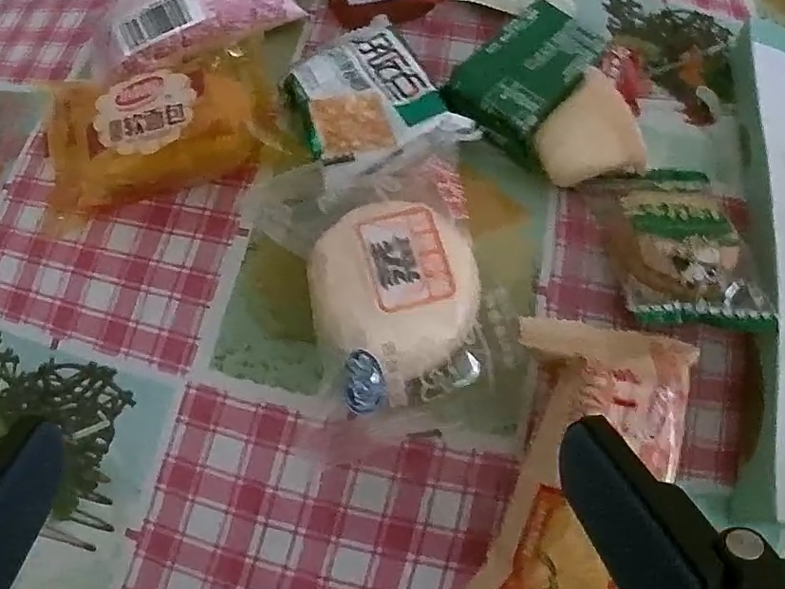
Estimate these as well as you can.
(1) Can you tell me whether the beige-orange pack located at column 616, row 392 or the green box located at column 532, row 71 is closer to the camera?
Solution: beige-orange pack
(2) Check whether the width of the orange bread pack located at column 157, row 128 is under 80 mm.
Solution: yes
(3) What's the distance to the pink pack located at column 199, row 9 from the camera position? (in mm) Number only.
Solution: 244
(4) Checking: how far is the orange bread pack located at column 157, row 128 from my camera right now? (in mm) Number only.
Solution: 212
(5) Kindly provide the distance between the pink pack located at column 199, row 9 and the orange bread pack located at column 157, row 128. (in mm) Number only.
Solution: 71
